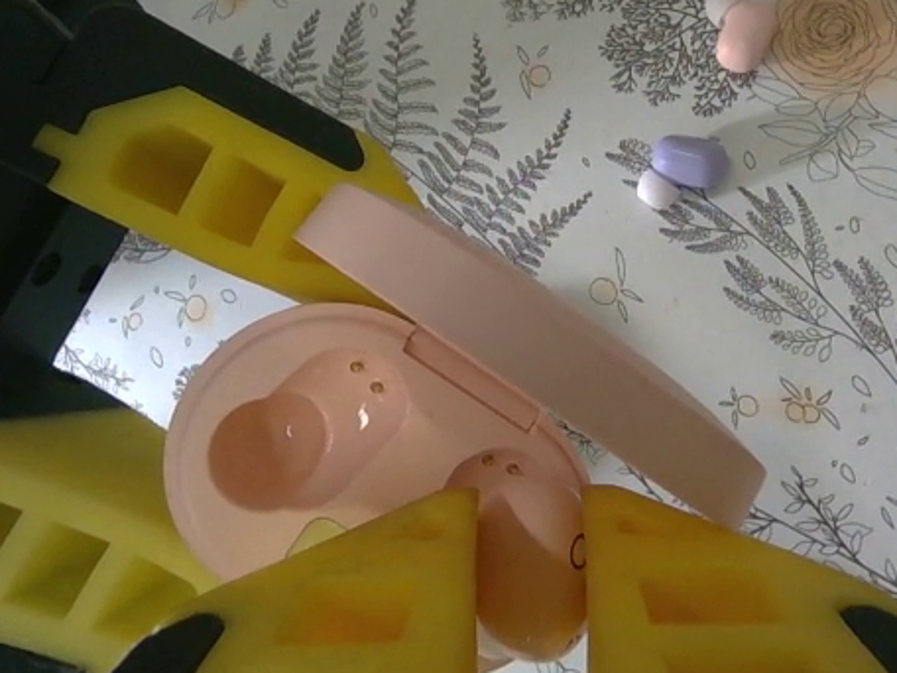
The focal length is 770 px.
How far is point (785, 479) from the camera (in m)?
0.209
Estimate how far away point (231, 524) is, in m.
0.095
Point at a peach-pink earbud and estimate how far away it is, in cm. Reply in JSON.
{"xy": [534, 607], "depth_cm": 9.1}
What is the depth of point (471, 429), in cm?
10.0
